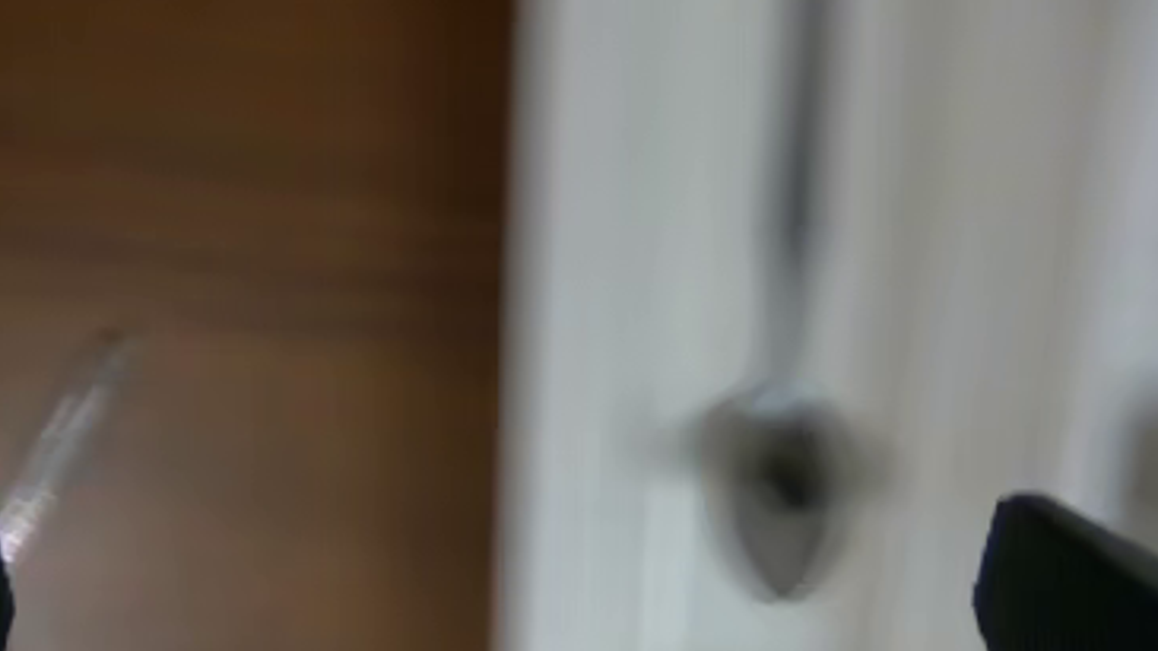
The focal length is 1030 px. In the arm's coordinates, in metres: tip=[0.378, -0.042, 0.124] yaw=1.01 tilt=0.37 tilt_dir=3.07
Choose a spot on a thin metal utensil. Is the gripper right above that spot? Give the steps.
Thin metal utensil: at (775, 446)
Spot straight below the gripper: (607, 265)
Gap right in the image ≈ 0.038 m
Gap up in the image ≈ -0.038 m
Image right, in the arm's axes = (cos(yaw), sin(yaw)) = (cos(1.01), sin(1.01)) = (0.532, 0.847)
Image up, in the arm's axes = (-sin(yaw), cos(yaw)) = (-0.847, 0.532)
Move = gap right · image right + gap up · image up = 0.038 · (0.532, 0.847) + (-0.038) · (-0.847, 0.532) = (0.052, 0.012) m
New position = tip + move = (0.378, -0.042) + (0.052, 0.012) = (0.430, -0.030) m
Distance to move = √(0.052² + 0.012²) = 0.053 m
Lined up (within 0.02 m)? 0.053 ≥ 0.02, so no
